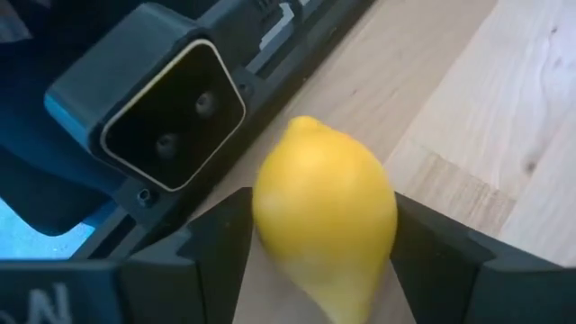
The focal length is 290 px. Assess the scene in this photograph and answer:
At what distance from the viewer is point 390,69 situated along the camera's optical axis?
0.433 feet

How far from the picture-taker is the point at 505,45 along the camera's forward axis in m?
0.129

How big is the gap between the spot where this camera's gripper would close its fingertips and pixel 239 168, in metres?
0.039

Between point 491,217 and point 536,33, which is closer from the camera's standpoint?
point 491,217

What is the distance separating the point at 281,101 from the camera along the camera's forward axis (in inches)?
5.22

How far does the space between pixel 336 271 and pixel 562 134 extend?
105mm

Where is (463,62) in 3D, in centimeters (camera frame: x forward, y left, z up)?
(12.8, -7.7, 4.4)

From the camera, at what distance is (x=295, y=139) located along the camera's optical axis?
0.294 ft

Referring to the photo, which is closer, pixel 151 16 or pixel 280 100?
pixel 151 16

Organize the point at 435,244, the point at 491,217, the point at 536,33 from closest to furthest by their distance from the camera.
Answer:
the point at 435,244 → the point at 491,217 → the point at 536,33

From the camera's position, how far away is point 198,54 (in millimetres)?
83

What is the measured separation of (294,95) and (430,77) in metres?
0.060

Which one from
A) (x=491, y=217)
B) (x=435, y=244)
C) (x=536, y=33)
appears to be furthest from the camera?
(x=536, y=33)

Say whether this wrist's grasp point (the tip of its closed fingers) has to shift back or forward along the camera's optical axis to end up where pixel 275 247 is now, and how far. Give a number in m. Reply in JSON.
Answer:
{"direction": "back", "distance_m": 0.024}

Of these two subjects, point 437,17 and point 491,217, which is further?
point 437,17

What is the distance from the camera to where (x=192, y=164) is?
0.338 ft

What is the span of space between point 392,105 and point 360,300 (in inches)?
3.10

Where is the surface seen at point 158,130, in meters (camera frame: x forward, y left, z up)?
(0.086, 0.038, 0.009)

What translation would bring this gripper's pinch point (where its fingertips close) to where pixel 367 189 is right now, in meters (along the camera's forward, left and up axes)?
(-0.028, -0.011, 0.011)

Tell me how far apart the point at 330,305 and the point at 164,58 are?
86 millimetres

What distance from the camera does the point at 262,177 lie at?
9.0 centimetres

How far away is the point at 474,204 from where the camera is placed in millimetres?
107

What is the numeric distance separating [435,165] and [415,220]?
41mm

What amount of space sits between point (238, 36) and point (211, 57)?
3.0 centimetres

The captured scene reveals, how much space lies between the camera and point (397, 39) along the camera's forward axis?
13.7cm

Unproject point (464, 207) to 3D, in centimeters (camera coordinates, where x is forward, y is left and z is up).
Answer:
(10.7, -6.5, -1.7)

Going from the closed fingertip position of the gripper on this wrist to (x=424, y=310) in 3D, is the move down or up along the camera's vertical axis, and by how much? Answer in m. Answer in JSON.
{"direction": "down", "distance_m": 0.022}
